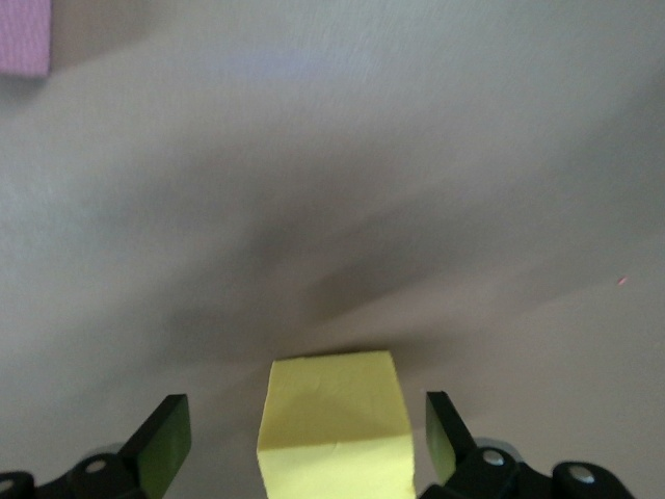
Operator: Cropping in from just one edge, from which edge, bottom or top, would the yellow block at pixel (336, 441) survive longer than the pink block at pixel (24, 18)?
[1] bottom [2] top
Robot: [2]
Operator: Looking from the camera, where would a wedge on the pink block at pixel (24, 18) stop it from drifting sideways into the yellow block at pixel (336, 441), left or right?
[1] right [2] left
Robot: [1]
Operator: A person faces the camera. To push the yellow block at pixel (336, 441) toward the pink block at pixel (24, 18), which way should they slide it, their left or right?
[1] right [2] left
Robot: [1]
